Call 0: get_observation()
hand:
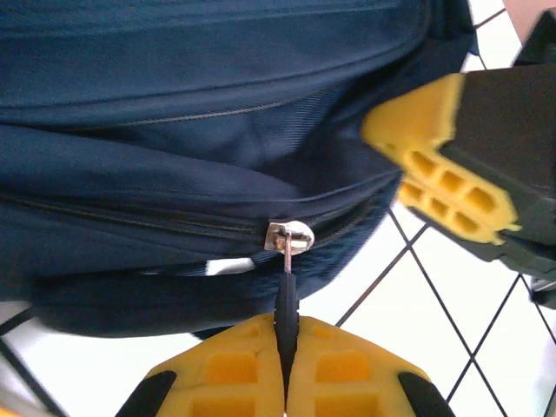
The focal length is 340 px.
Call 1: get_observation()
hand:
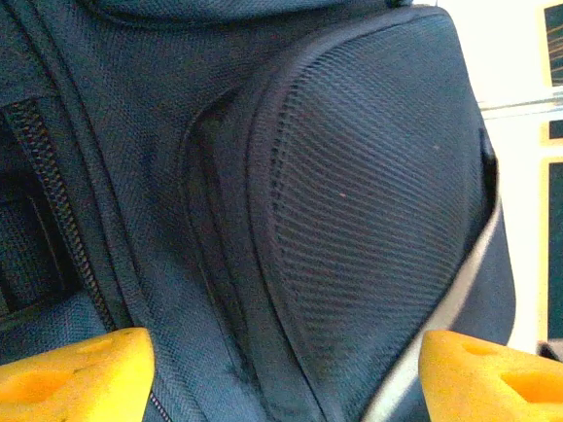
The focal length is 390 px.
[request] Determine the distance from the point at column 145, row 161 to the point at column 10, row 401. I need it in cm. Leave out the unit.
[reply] 5
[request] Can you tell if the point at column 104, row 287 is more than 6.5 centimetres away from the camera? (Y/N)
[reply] Y
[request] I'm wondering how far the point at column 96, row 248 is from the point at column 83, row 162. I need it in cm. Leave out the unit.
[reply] 2
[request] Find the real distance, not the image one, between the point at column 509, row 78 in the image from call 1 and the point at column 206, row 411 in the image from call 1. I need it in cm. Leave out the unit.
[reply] 70
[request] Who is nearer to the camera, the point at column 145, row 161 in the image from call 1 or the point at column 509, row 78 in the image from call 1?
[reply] point at column 145, row 161 in the image from call 1
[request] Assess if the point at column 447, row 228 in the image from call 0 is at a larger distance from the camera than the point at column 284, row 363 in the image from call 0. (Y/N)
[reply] Y
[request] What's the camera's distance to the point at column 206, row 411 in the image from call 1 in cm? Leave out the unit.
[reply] 11
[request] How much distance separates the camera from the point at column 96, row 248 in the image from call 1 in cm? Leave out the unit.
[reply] 9
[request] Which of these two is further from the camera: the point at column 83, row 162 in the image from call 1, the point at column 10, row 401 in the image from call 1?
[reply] point at column 83, row 162 in the image from call 1
